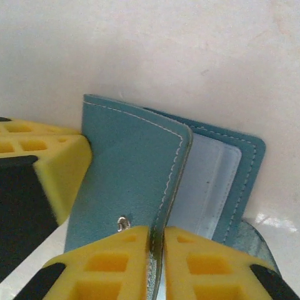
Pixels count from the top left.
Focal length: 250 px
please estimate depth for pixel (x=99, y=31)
4.6 inches
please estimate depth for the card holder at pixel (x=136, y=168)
4.5 inches
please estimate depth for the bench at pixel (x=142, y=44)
4.4 inches
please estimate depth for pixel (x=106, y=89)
4.9 inches
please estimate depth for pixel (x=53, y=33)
4.9 inches
